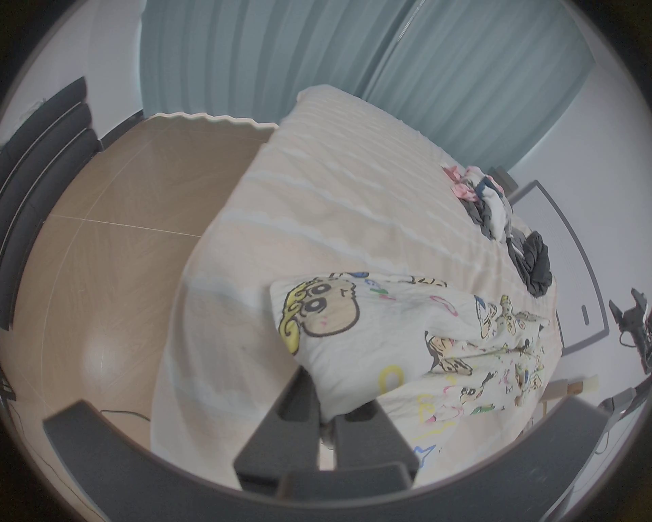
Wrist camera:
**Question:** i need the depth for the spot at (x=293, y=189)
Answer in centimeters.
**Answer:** 21.0 centimeters or so.

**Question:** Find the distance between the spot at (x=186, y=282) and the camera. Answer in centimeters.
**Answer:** 12.7 centimeters or so.

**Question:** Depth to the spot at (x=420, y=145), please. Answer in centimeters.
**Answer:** Depth: 66.4 centimeters.

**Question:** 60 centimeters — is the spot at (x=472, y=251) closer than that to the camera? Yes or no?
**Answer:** yes

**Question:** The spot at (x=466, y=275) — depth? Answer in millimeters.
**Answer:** Maybe 263 millimeters.

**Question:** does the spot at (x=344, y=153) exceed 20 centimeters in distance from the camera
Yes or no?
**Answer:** yes

